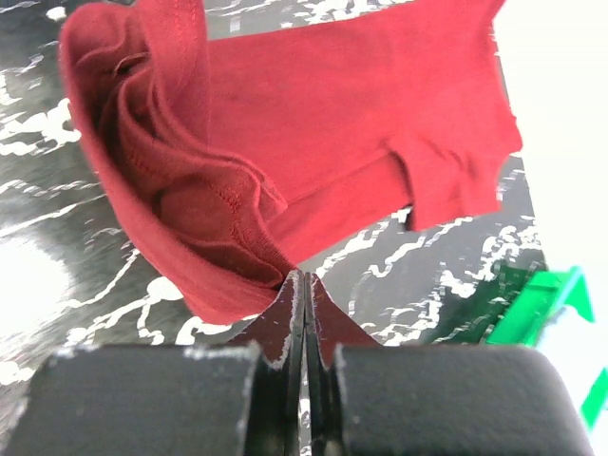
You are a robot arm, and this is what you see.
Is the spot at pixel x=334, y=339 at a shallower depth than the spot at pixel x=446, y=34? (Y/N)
Y
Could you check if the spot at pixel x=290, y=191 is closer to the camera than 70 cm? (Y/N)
Y
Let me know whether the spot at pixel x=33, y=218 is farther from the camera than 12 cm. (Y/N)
Y
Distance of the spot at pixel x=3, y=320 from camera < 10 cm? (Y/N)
N
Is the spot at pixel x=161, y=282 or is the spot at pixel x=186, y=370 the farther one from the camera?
Seen from the camera, of the spot at pixel x=161, y=282 and the spot at pixel x=186, y=370 the further one is the spot at pixel x=161, y=282.
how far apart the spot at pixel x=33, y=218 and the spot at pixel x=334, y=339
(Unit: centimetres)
Straight-line distance, the spot at pixel x=33, y=218 to the spot at pixel x=334, y=339: 22.7 cm.
